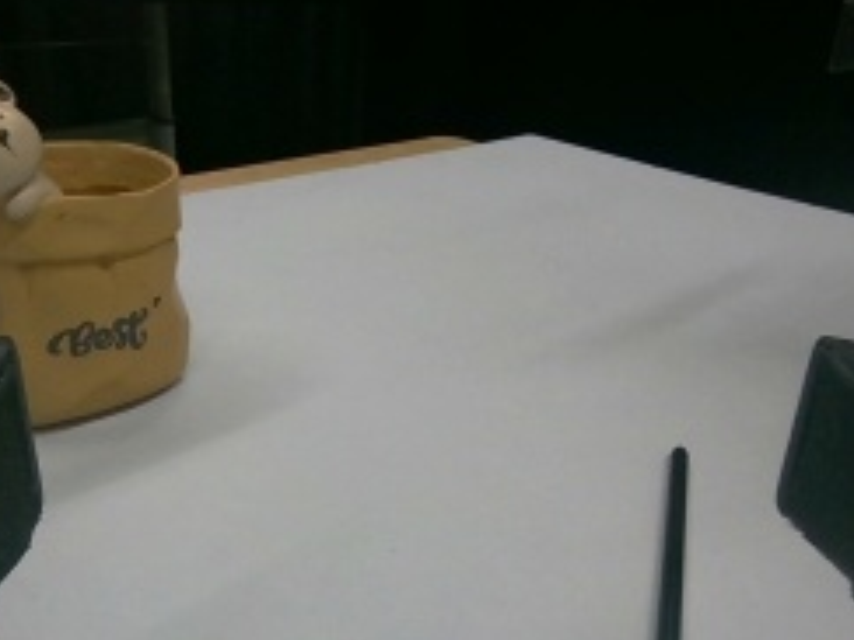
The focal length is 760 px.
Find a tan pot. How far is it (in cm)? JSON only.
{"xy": [71, 288], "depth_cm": 23.0}
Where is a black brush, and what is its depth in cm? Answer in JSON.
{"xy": [666, 585], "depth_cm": 20.3}
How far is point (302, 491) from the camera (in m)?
0.234
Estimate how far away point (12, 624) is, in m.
0.182
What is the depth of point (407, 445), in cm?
25.9
